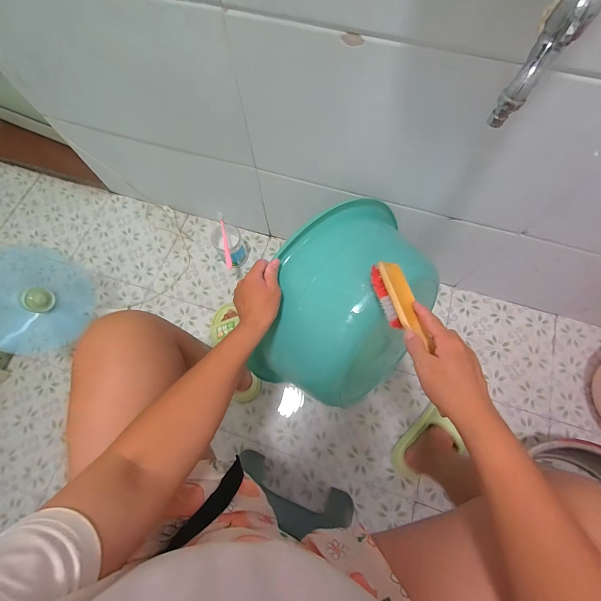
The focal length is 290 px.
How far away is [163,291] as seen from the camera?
920mm

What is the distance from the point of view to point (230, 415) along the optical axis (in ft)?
2.645

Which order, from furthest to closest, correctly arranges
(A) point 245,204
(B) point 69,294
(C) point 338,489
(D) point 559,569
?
(A) point 245,204
(B) point 69,294
(C) point 338,489
(D) point 559,569

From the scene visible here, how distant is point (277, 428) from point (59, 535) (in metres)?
0.634

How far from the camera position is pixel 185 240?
0.959 meters

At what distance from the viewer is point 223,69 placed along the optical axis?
2.944 ft

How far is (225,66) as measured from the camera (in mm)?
891

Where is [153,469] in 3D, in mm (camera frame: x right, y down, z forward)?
(-144, 165, 283)

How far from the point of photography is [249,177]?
3.809ft

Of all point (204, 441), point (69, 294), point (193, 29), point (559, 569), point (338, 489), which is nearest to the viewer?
point (559, 569)

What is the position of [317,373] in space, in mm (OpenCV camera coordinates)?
(30, 129, 509)

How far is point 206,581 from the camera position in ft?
0.719

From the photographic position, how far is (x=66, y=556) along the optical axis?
0.616 ft

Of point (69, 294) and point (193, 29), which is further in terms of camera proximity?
point (69, 294)

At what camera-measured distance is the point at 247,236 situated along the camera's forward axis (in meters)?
0.963

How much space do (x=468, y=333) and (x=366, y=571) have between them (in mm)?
687

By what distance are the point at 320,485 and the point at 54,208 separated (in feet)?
4.066

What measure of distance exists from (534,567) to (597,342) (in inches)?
37.54

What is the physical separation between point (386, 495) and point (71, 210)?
52.51 inches

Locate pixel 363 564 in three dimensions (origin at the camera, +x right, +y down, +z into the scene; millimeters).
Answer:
(81, 341, 374)

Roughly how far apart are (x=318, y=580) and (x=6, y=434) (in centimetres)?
102.9

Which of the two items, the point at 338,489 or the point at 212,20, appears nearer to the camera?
the point at 338,489
